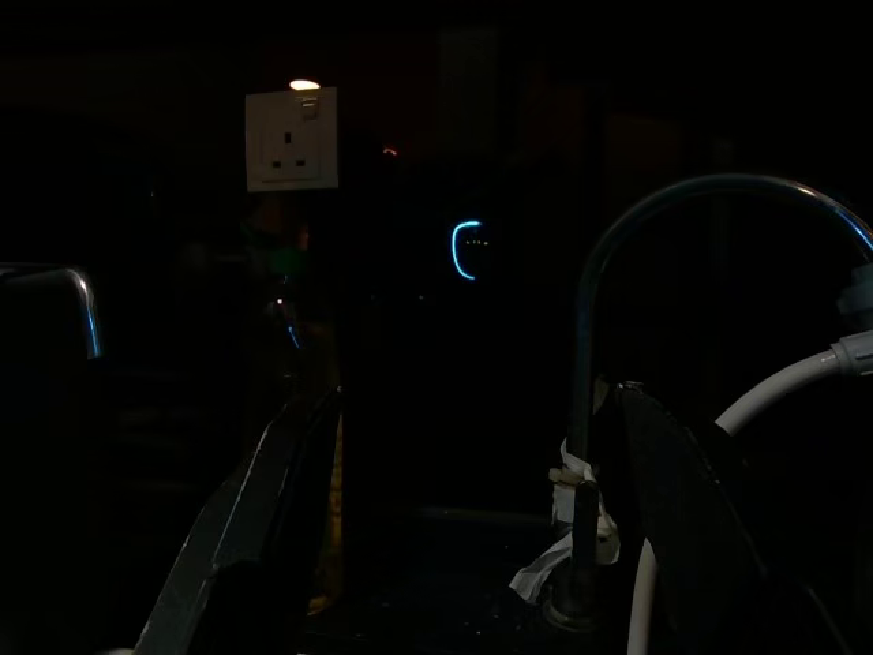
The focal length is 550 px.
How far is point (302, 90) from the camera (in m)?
0.446
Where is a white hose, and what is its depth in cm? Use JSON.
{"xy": [823, 365], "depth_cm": 29.3}
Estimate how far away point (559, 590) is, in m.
0.367
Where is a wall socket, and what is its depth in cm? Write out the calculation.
Location: (289, 123)
Edges: (290, 92), (292, 189)
Size in pixels = √((292 − 290)² + (189 − 92)²) = 97 px
Physical size ≈ 7.9 cm
Depth = focal length × physical size / size in pixels = 550 × 7.9 / 97 = 44.8 cm
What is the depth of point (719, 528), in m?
0.073
